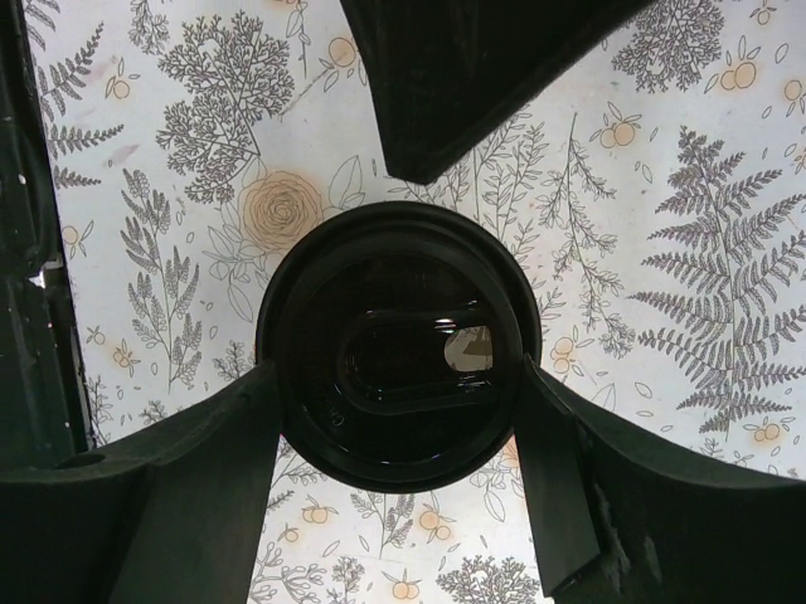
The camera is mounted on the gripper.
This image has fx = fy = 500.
Q1. The black lid: how wide?
A. 4.0cm
B. 2.0cm
C. 7.7cm
A1. C

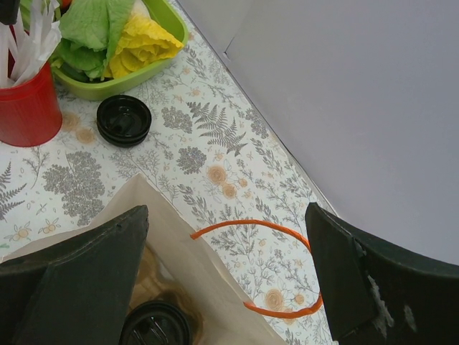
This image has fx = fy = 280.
Q2. The lid located at (x=123, y=115): how wide?
A. 15.8cm
B. 8.8cm
A2. B

